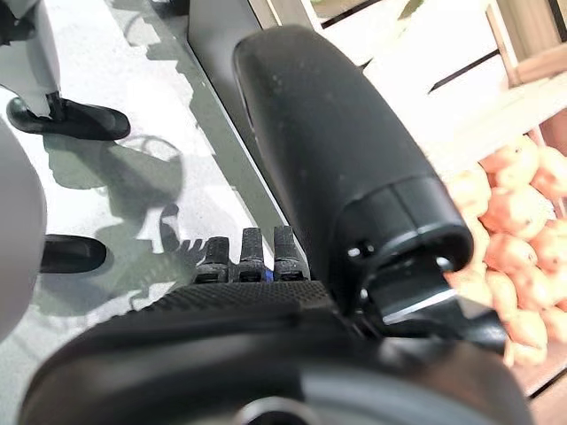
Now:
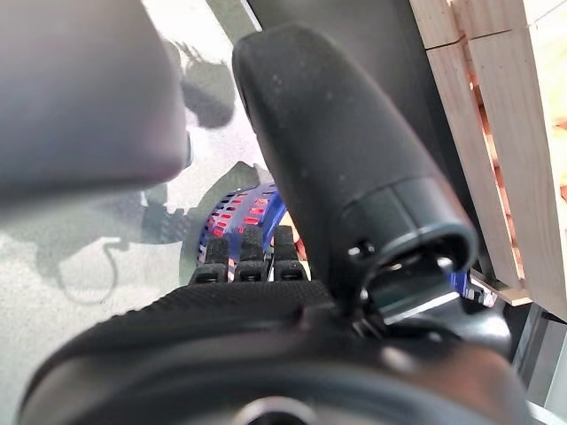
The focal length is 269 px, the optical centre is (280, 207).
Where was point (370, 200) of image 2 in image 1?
on the gripper
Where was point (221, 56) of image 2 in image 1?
[202, 169]
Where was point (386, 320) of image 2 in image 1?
on the gripper
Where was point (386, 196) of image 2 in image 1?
on the gripper
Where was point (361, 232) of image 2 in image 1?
on the gripper
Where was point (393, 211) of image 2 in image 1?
on the gripper
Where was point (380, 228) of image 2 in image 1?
on the gripper
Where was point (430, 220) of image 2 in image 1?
on the gripper
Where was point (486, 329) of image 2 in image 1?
on the gripper
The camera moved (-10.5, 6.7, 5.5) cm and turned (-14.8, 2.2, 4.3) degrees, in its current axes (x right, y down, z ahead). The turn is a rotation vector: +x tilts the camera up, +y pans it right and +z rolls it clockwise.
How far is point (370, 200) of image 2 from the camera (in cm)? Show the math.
Match in image 1: it moves with the camera, so can't triangulate
Estimated depth ≈ 5.5 cm
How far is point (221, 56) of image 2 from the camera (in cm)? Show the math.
Match in image 1: (202, 169)
Lens distortion: small
Without the rotation = (202, 169) rotated by (14.8, -2.2, -4.3) degrees = (179, 100)
Parallax in y = 100 - 56 = 44 px
Pixels from centre = 100 - 207 = -107 px
Depth = (focal length * move down - pixels from centre * move ahead) / parallax = (269 * 6.7 - (-107) * 5.5) / 44 = (1802.3 - (-588.5)) / 44 = 2390.8 / 44 = 54.3 cm
